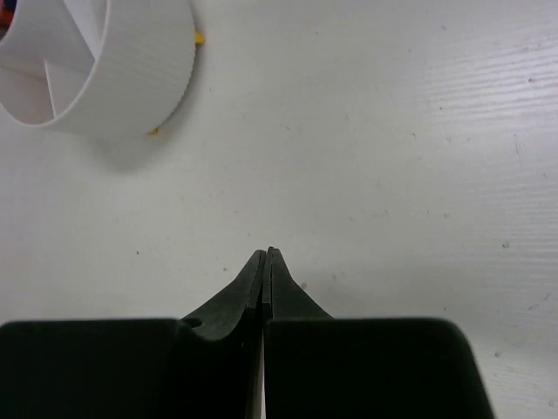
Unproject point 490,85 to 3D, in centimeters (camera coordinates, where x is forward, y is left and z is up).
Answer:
(19.3, -11.9, 7.2)

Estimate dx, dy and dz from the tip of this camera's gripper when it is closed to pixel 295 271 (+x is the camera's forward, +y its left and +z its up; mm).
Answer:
(105, -16, -25)

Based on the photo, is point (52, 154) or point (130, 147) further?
point (52, 154)

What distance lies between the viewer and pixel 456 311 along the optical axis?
0.676 feet

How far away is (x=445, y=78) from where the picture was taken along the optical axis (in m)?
0.203

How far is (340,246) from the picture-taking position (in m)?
0.238

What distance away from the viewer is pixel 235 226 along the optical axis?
0.276 m

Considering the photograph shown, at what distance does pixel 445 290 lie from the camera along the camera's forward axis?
208 mm

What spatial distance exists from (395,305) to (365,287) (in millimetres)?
22

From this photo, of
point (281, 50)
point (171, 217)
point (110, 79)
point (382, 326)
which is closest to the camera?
point (382, 326)

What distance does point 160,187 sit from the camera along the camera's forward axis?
31.2 cm

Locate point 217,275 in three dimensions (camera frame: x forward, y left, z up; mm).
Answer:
(287, 53, -53)

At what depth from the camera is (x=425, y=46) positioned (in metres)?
0.207

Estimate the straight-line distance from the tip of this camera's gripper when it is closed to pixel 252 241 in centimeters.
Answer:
12.2

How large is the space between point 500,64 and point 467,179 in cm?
6.5

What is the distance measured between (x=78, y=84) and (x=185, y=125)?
8.4 centimetres

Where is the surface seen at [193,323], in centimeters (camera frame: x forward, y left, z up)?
(7.2, 1.8, -2.3)

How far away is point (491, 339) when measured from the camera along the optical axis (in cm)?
19.8

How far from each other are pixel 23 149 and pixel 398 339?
0.510 meters

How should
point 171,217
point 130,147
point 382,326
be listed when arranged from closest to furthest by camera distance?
point 382,326
point 171,217
point 130,147

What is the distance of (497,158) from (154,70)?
8.89 inches

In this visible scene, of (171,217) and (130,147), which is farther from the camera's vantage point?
(130,147)

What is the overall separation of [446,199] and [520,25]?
101 millimetres

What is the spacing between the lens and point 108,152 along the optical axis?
343 mm

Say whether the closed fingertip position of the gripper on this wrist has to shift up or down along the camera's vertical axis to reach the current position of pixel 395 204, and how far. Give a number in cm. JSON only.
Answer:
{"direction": "up", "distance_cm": 2.4}

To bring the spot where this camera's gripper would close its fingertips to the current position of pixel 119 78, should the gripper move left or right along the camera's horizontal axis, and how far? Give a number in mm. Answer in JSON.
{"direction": "left", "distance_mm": 99}

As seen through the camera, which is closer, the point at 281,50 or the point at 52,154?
the point at 281,50
